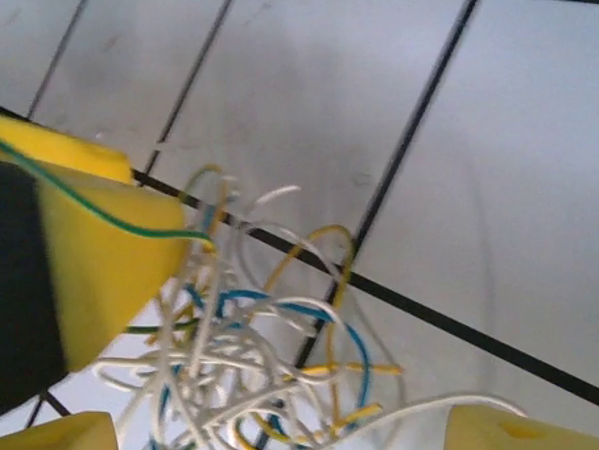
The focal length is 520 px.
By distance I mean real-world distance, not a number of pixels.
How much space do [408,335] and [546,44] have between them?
0.092m

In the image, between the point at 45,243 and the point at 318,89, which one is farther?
the point at 318,89

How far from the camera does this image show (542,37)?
15.6 centimetres

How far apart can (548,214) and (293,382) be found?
3.31 inches

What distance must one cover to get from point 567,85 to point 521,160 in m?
0.024

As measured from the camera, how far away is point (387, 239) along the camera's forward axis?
0.528ft

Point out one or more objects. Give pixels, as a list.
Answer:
- cables (240, 370)

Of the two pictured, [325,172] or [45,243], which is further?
[325,172]

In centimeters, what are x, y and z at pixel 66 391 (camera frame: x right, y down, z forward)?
(-9.5, 6.8, 20.5)

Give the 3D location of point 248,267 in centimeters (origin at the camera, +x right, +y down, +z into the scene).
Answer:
(-1.8, 1.5, 18.1)

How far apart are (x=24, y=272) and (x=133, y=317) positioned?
2.3 centimetres

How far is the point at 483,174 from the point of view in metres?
0.153

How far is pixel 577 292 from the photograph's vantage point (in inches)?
5.31

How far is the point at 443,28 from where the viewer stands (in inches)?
6.72

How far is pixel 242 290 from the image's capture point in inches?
6.47

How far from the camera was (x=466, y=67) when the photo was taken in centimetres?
16.4

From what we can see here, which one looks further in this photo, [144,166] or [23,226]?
[144,166]

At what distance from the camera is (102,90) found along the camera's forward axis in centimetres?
24.3
